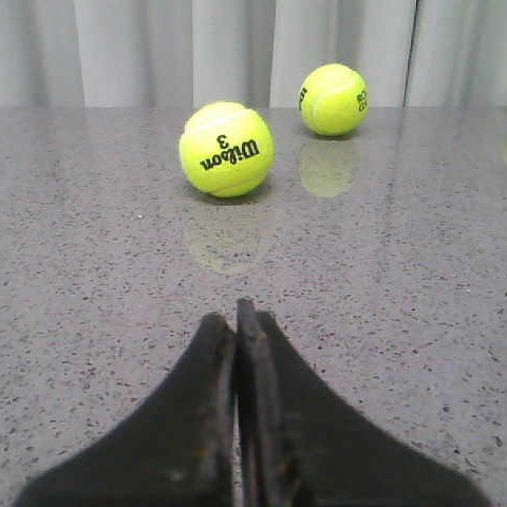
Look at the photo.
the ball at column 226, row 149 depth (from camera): 35.1 cm.
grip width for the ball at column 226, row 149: 6.7 cm.
